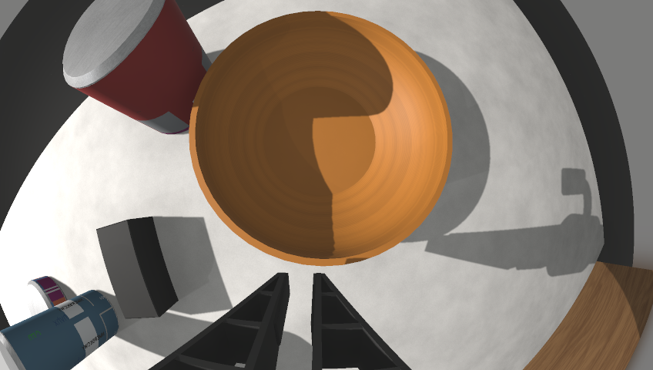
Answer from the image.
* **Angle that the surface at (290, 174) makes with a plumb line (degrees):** 90
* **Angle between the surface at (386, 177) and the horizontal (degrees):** 37
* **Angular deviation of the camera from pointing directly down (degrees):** 7
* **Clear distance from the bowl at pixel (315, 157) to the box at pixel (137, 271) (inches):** 2.8
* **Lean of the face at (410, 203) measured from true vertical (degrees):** 24
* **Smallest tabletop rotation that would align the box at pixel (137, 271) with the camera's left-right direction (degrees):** 75
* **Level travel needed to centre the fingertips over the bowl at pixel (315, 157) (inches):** 3.4
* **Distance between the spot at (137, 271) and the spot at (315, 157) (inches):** 6.3
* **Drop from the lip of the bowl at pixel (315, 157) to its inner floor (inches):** 1.9
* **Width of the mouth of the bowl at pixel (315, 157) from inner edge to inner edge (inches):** 6.3
